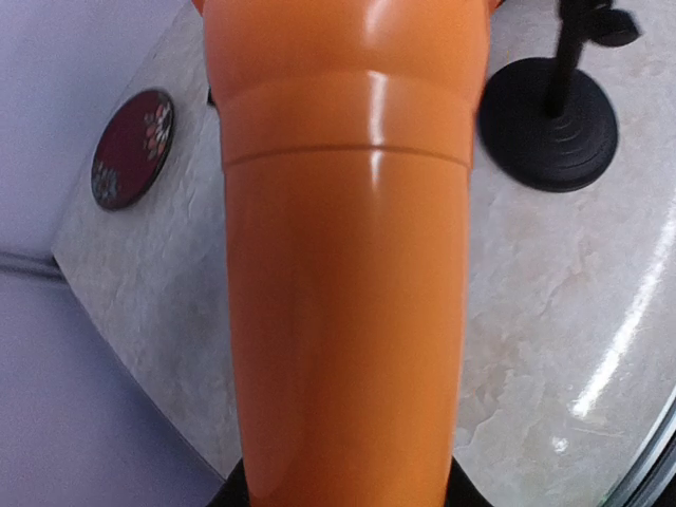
### Compared with the spot at (x=108, y=411), is the spot at (x=93, y=216) farther from the camera? Answer in JSON.
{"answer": true}

### What's the distance from my viewpoint to the spot at (x=631, y=116), in millimetres? Answer in JSON.
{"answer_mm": 217}

### How much distance separates the camera from the spot at (x=125, y=74), in millimetres? Answer in JSON.
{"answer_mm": 436}

